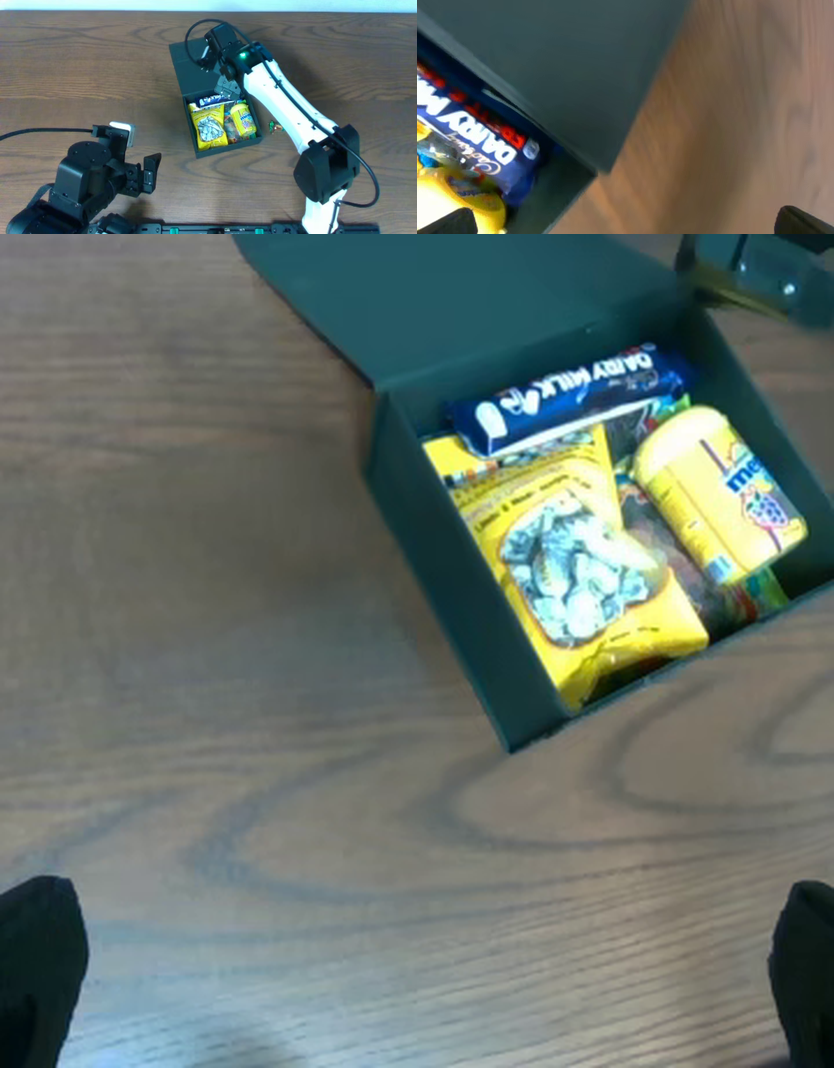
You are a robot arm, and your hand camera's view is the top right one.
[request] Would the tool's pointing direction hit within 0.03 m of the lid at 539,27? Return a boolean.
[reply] False
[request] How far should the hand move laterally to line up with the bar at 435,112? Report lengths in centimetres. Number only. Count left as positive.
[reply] 9.3
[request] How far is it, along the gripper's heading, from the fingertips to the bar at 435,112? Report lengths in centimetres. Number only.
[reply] 6.6
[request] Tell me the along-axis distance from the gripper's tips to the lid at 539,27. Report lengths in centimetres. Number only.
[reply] 11.3
